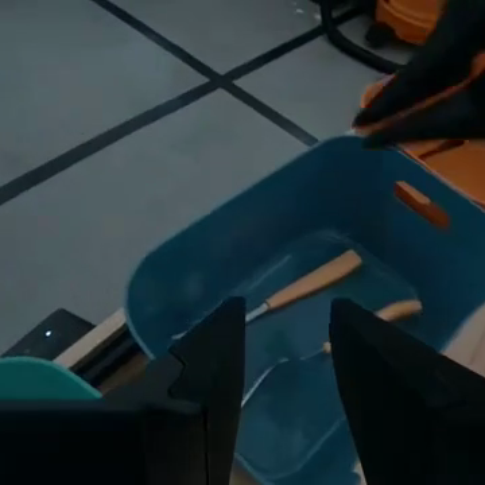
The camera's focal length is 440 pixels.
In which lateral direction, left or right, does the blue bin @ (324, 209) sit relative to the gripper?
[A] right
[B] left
A

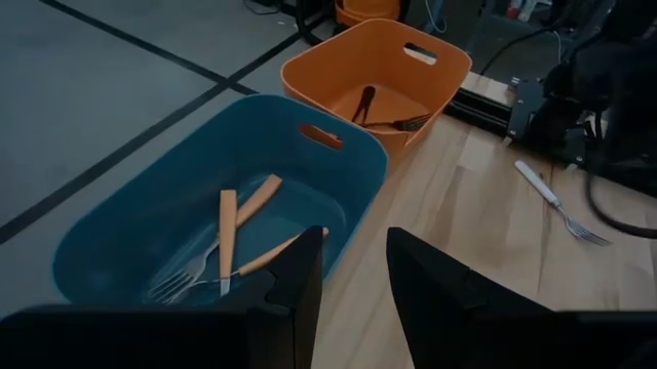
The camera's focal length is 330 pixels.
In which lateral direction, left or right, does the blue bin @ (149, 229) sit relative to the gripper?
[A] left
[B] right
A

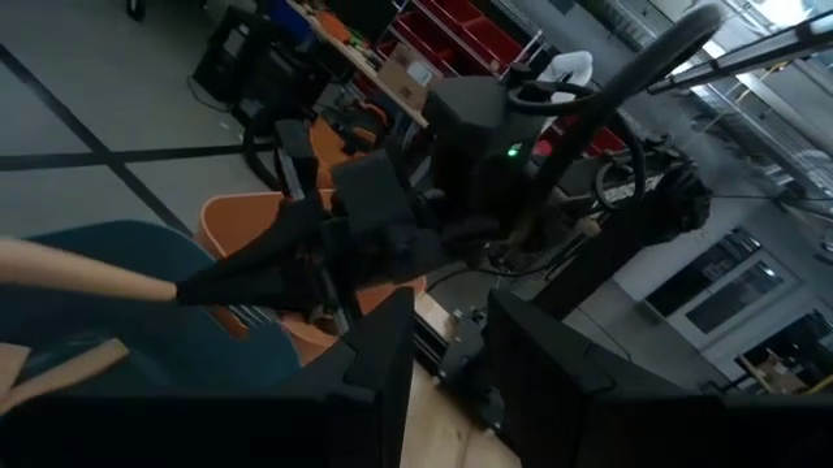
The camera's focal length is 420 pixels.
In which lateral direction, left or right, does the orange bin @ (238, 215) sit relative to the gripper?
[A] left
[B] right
A

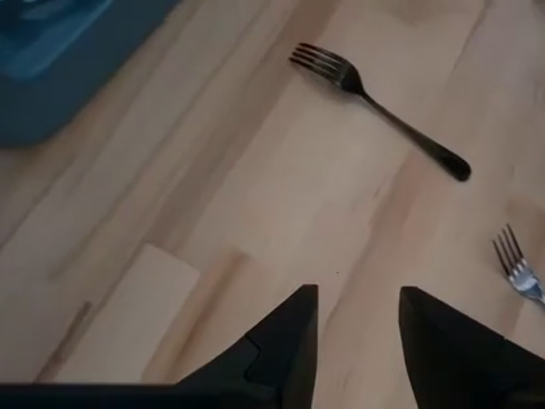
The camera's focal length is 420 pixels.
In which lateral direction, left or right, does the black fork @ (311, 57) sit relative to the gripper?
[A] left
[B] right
A

